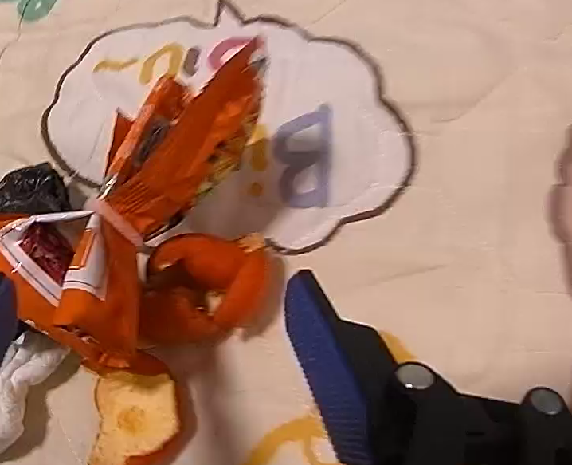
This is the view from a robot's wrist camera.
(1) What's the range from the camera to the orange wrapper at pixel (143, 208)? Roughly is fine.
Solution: 17cm
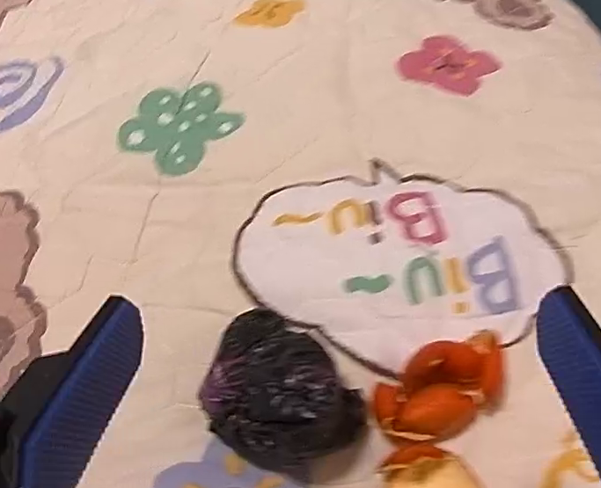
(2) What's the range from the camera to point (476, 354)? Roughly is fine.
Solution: 25cm
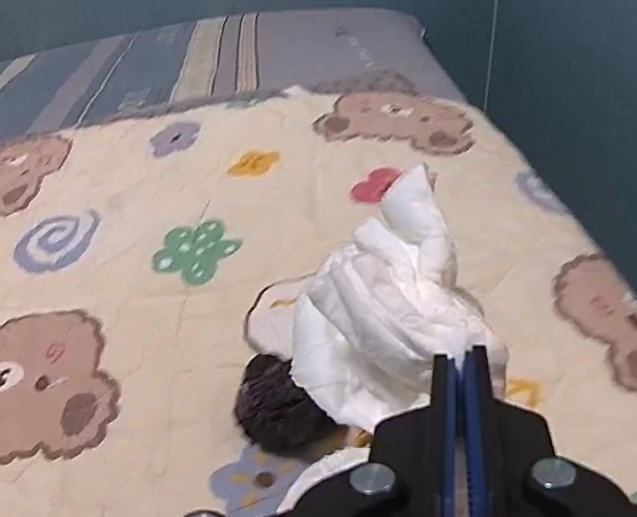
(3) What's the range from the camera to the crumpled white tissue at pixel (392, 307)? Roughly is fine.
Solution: 14cm
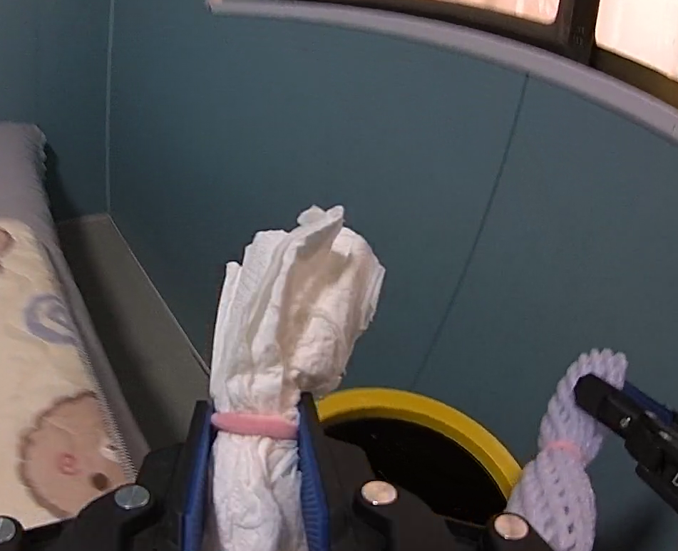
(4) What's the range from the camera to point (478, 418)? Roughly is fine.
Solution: 48cm
